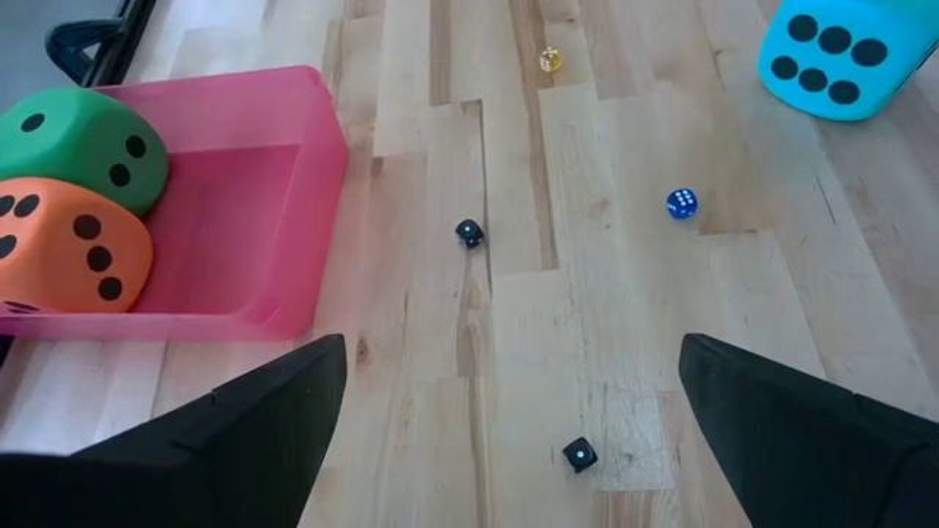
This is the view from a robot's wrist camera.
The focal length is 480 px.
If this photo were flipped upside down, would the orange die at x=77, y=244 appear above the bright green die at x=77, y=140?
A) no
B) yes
B) yes
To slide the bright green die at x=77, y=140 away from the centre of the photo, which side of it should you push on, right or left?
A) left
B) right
B) right
